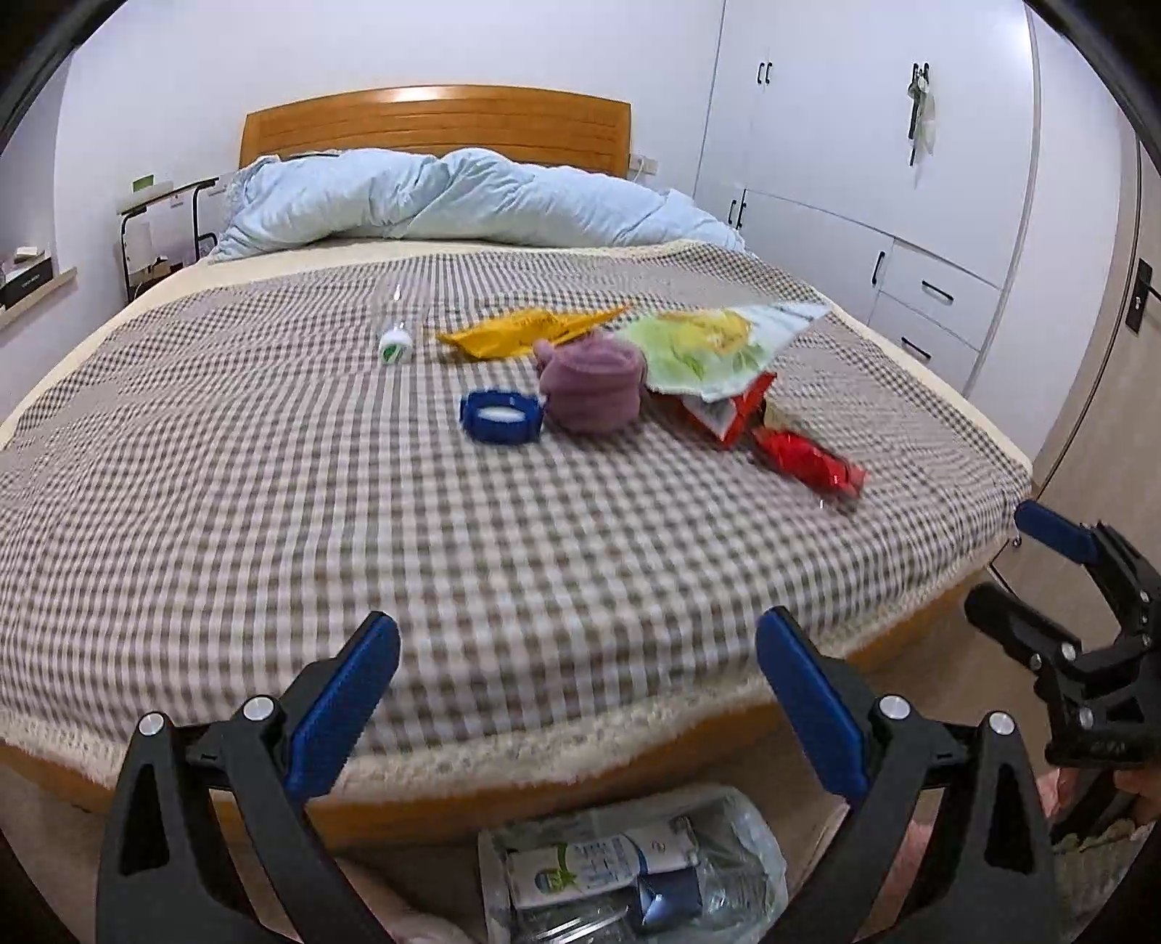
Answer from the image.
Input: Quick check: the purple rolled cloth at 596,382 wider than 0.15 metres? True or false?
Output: False.
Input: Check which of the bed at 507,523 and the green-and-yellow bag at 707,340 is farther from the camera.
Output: The green-and-yellow bag.
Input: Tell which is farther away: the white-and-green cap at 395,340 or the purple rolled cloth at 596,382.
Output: The white-and-green cap.
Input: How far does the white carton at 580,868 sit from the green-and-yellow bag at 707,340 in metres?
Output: 0.538 metres.
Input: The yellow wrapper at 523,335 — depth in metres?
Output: 0.390 metres.
